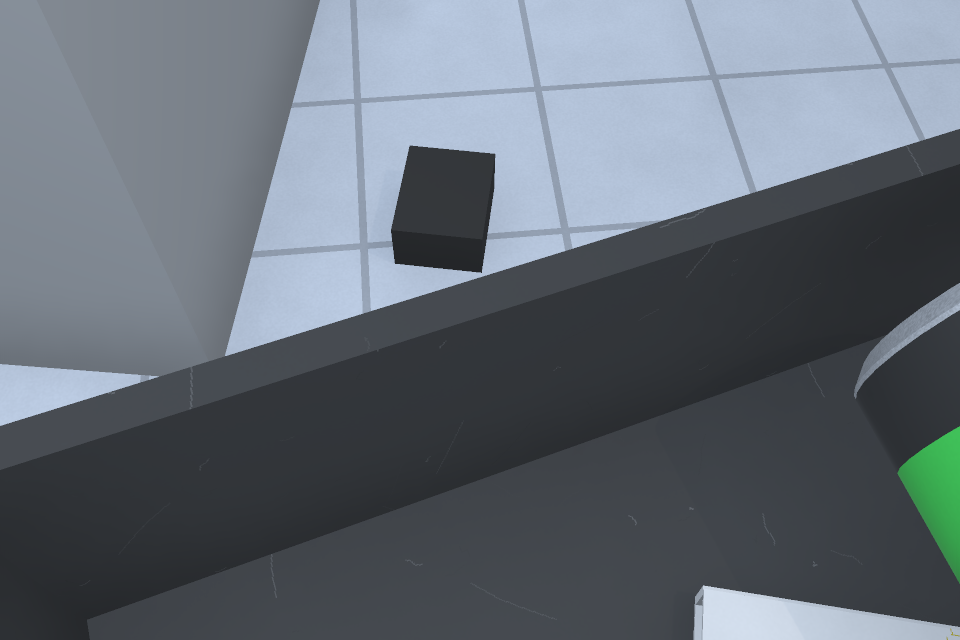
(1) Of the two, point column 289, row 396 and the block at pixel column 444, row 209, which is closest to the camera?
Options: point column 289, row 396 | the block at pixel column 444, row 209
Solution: point column 289, row 396
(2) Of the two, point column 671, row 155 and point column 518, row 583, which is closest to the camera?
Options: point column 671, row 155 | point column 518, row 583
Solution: point column 518, row 583
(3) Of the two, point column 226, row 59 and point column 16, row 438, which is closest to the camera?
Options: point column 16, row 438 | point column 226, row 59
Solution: point column 16, row 438
